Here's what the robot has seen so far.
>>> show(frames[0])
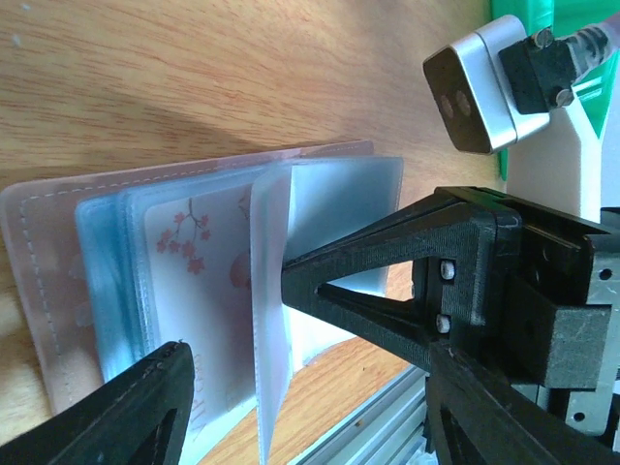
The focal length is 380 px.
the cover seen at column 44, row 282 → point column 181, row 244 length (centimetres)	3
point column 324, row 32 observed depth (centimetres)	16
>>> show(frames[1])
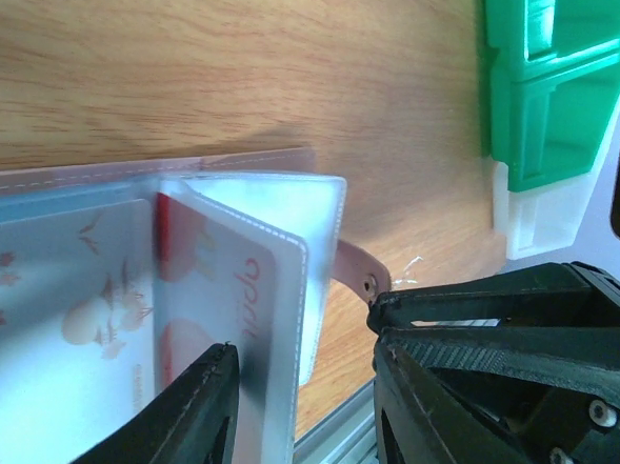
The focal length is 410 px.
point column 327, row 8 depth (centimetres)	15
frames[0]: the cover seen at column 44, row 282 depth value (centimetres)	9
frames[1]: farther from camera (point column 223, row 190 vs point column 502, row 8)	point column 502, row 8
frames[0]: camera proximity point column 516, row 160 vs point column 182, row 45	point column 182, row 45
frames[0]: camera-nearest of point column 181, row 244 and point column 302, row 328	point column 181, row 244
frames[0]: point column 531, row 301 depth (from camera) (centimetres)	11
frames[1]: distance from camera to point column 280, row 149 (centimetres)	16
